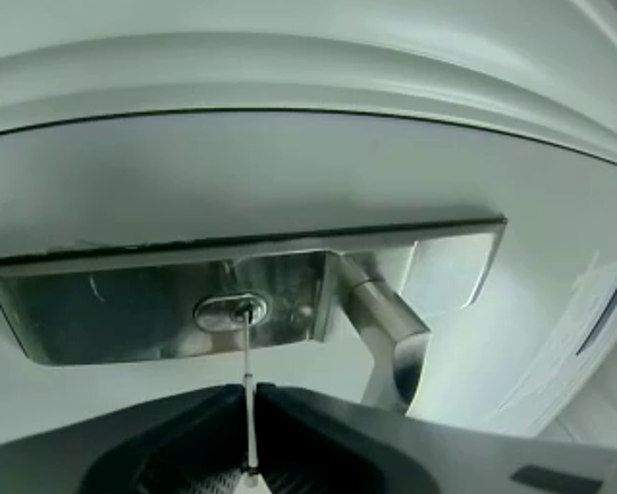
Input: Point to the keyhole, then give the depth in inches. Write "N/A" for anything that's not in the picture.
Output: 232,315, 5.5 inches
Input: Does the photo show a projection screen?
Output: No.
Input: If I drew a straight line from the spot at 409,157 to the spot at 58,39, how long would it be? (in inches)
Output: It's about 6.5 inches.
